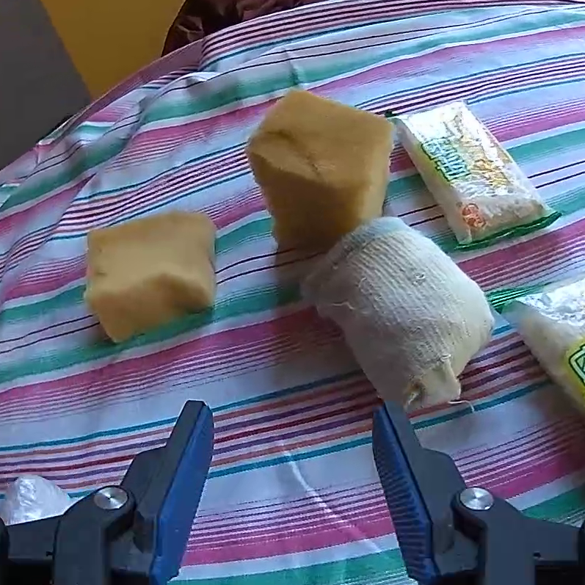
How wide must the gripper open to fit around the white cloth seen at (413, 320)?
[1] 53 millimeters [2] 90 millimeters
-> 1
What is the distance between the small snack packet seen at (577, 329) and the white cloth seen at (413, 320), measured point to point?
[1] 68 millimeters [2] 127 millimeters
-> 1
